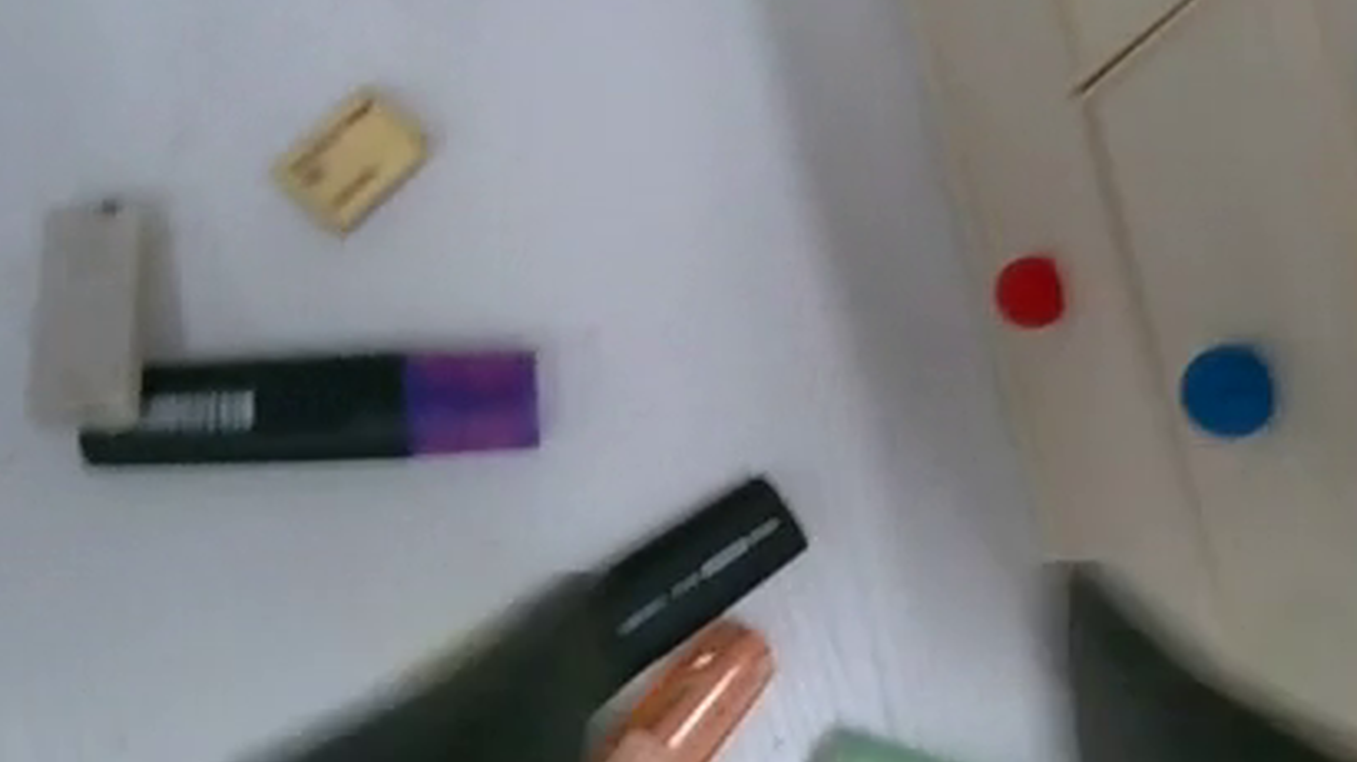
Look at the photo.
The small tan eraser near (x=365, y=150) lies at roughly 12.7 inches from the camera.
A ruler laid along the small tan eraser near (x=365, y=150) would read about 1.3 inches.
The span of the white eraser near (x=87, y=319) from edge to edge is 0.9 inches.
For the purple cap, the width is 1.2 inches.
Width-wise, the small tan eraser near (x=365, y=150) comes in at 0.9 inches.
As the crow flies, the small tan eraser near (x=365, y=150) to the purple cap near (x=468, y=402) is 2.7 inches.
